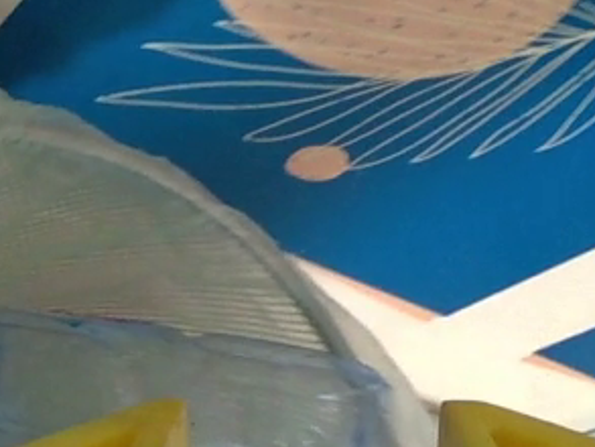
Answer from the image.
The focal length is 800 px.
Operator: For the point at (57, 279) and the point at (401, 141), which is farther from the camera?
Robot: point at (401, 141)
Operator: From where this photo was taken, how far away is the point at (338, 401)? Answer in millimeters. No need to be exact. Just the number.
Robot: 271
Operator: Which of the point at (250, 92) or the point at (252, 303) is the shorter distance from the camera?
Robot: point at (252, 303)
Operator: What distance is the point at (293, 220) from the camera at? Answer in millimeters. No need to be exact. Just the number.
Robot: 506
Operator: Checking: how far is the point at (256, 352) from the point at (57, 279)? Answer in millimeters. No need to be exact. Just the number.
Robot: 76
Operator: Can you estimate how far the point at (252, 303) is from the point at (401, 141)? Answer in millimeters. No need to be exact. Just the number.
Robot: 191
